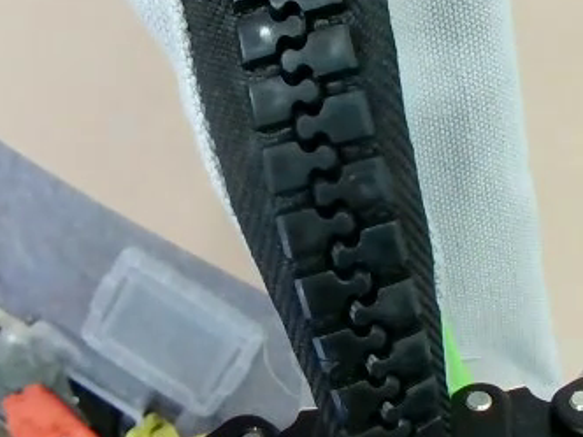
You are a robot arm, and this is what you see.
So how far is the pouch located at (x=475, y=72) from the spot at (x=136, y=62)? Reply in plain English. Answer: The straight-line distance between the pouch located at (x=475, y=72) and the spot at (x=136, y=62) is 36 centimetres.
Depth to the spot at (x=164, y=143), please. Reply in plain English. Answer: The camera depth at the spot at (x=164, y=143) is 45 centimetres.
What distance is there between the spot at (x=58, y=271) and the spot at (x=164, y=143)? Reply in plain English. Answer: The 3D distance between the spot at (x=58, y=271) and the spot at (x=164, y=143) comes to 125 centimetres.
Which is closer to the camera if you compare the spot at (x=58, y=271) and the pouch located at (x=475, y=72)? Reply in plain English. Answer: Of the spot at (x=58, y=271) and the pouch located at (x=475, y=72), the one in front from the camera's view is the pouch located at (x=475, y=72).
